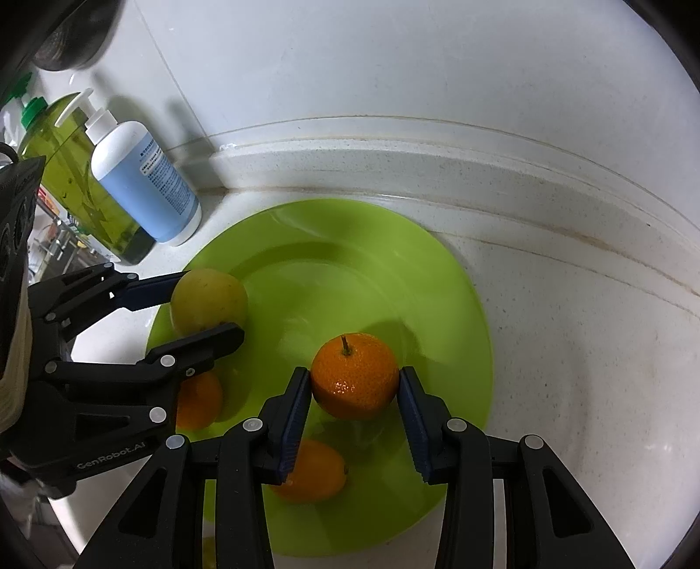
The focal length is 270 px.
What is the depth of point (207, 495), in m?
0.110
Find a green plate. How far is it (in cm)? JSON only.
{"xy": [322, 269], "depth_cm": 17.1}
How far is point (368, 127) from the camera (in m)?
0.160
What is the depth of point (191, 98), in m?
0.153
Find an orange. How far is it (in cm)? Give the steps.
Pixel: (353, 368)
Edge pixels: (310, 376), (398, 376)
Size in pixels = 398 - 310 = 88 px
Physical size ≈ 3.7 cm
Distance from the camera = focal length × physical size / size in pixels = 270 × 3.7 / 88 = 11.4 cm
